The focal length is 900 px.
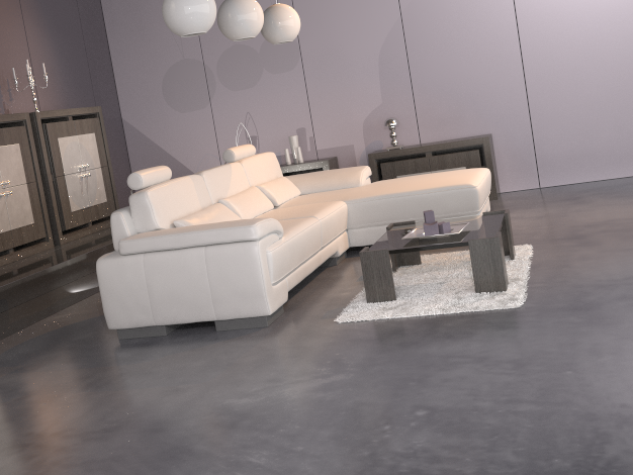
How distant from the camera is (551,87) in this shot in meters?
7.98

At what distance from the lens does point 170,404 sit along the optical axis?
350cm

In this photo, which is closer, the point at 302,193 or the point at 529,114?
the point at 302,193

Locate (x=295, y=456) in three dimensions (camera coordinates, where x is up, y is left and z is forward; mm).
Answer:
(-673, 65, 2794)

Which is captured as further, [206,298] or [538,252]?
[538,252]

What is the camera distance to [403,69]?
8.28 meters

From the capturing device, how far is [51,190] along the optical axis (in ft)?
22.9

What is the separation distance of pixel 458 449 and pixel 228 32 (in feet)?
12.2

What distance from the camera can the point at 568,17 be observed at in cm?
784

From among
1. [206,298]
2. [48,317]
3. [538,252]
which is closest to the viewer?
[206,298]

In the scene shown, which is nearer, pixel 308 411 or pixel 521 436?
pixel 521 436

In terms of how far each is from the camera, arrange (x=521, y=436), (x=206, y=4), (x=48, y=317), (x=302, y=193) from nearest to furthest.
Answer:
(x=521, y=436), (x=206, y=4), (x=48, y=317), (x=302, y=193)

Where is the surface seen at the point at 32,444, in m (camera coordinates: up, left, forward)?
(-0.76, 1.04, 3.28)

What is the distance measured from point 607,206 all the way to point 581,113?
64.8 inches

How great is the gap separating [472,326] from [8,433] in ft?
6.46

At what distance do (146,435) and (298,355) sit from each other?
3.02 feet

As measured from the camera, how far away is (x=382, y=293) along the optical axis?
461 centimetres

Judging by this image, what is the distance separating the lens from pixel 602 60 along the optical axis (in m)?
7.84

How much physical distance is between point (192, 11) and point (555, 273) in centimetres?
238

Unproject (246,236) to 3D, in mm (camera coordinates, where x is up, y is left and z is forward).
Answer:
(3, 348, 4424)

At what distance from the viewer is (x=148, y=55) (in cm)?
890

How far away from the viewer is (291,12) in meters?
6.50

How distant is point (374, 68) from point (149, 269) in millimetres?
4362
